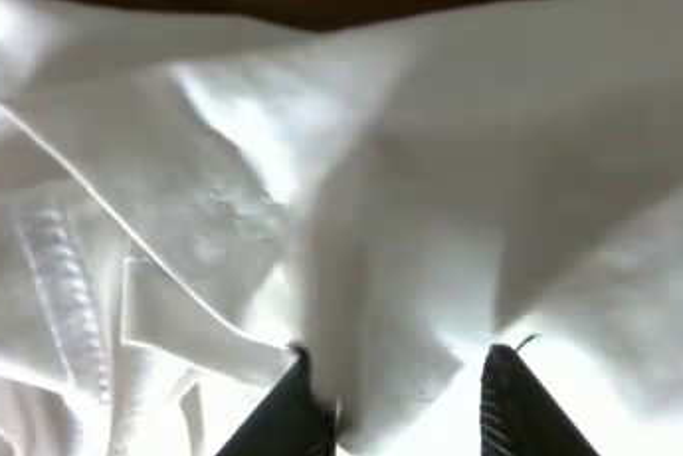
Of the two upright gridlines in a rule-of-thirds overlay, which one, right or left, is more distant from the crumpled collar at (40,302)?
Right.

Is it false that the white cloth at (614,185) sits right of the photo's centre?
No.

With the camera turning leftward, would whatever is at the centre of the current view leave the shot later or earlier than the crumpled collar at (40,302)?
Earlier.

